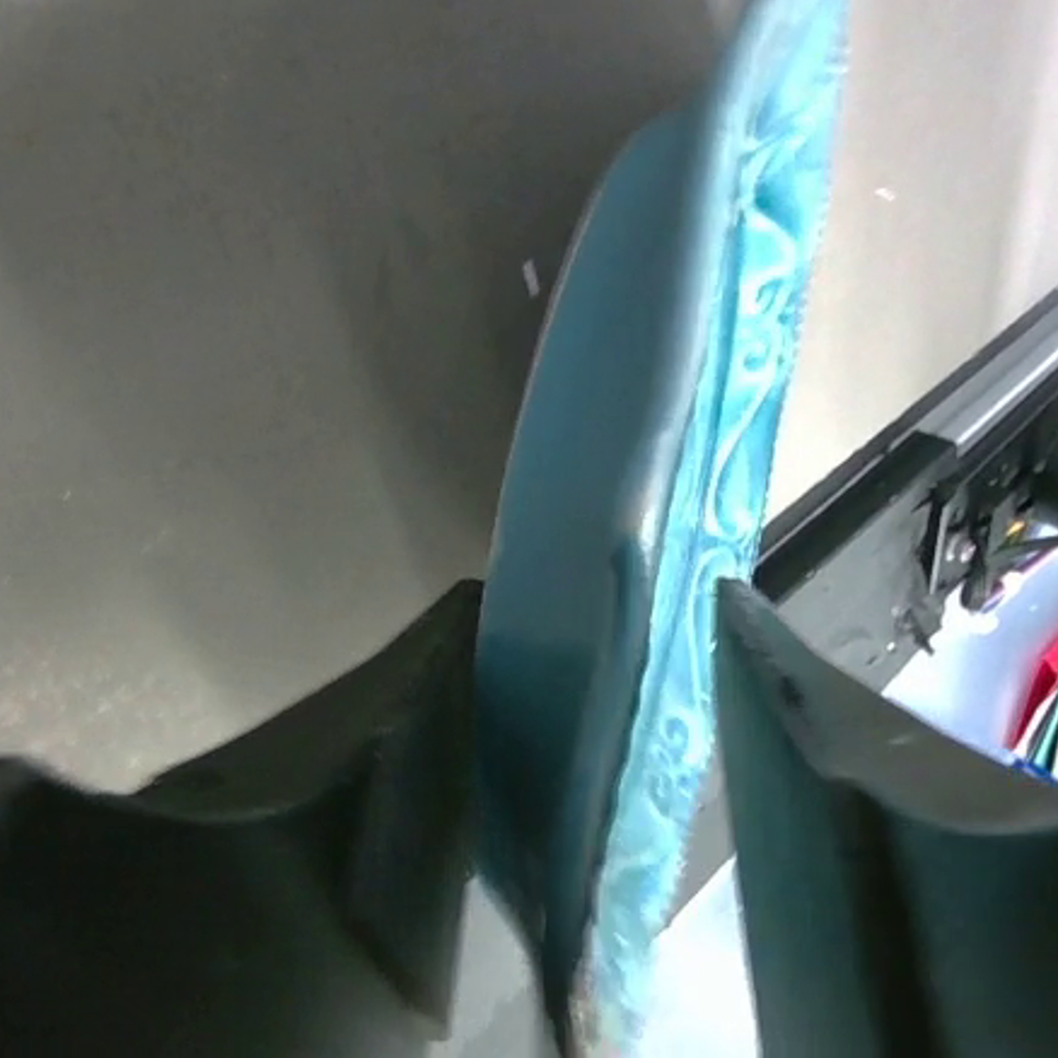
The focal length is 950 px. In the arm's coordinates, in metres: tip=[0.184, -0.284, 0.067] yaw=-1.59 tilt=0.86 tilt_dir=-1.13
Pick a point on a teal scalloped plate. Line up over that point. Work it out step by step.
Teal scalloped plate: pixel (631, 503)
Spot straight below the gripper: (399, 483)
Gap right in the picture ≈ -0.016 m (measured in the arm's xy plane; from this camera angle, the point appears right of the landing spot)
Gap up in the picture ≈ 0.034 m (measured in the arm's xy plane; from this camera angle, the point appears below the landing spot)
Picture right, in the arm's axes = (cos(yaw), sin(yaw)) = (cos(-1.59), sin(-1.59)) = (-0.019, -1.000)
Picture up, in the arm's axes = (-sin(yaw), cos(yaw)) = (1.000, -0.019)
Move = gap right * picture right + gap up * picture up = -0.016 * (-0.019, -1.000) + 0.034 * (1.000, -0.019) = (0.034, 0.015) m
New position = tip + move = (0.184, -0.284) + (0.034, 0.015) = (0.218, -0.269) m
Distance to move = sqrt(0.034^2 + 0.015^2) = 0.037 m
Lined up before the move (within 0.02 m)? 0.037 >= 0.02, so no
